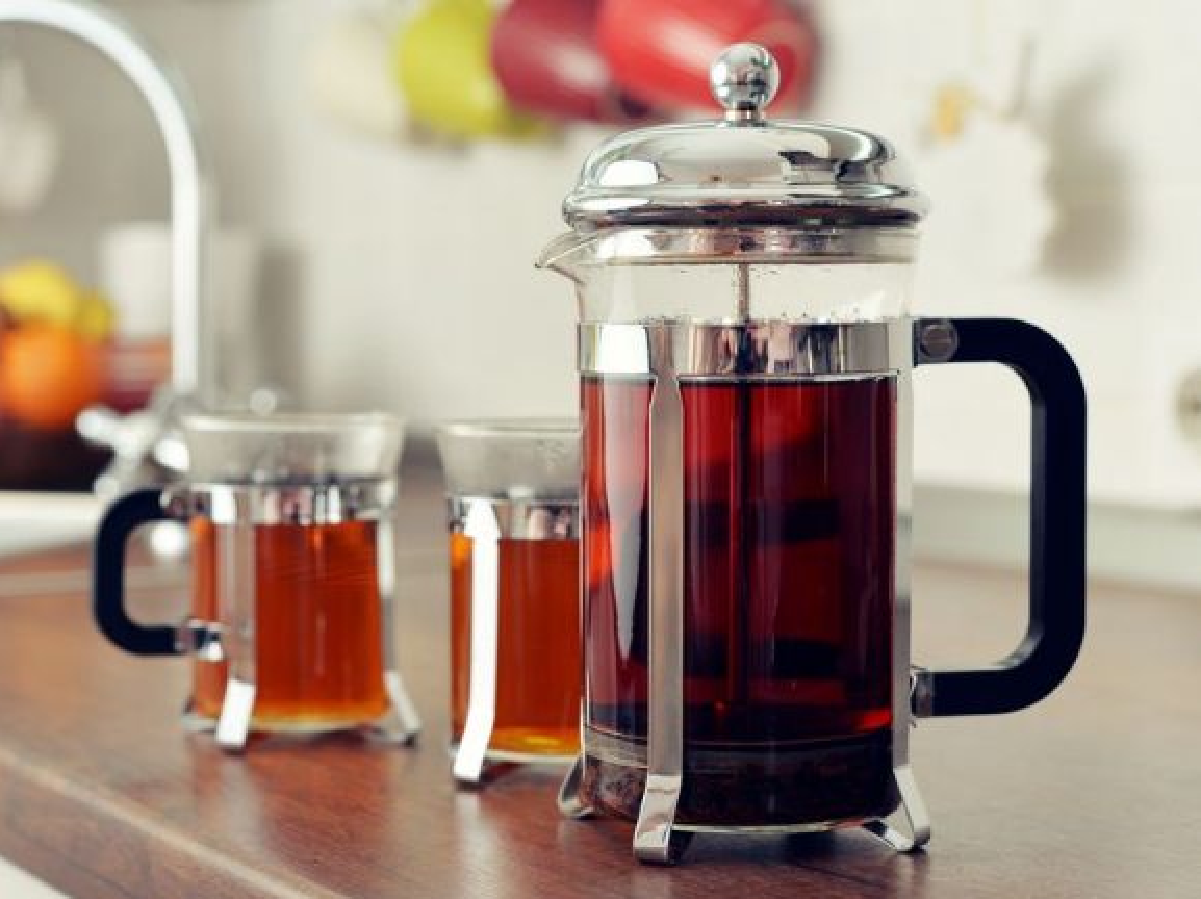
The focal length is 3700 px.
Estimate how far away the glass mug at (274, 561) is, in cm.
126.7
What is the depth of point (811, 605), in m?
1.101
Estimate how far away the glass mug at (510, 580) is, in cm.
119.7
